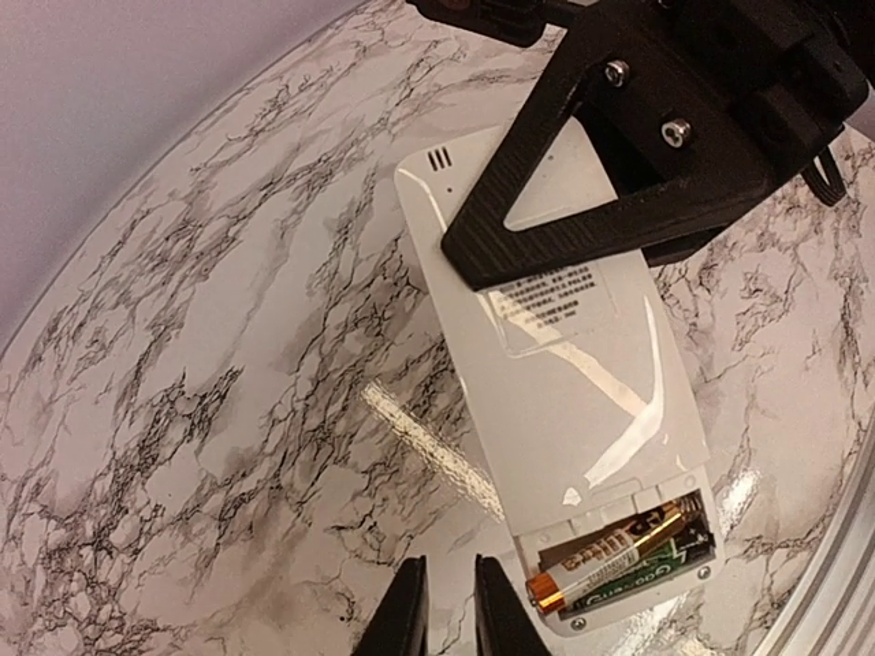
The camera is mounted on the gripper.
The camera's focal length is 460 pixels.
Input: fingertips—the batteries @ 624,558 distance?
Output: Looks like 43 mm.
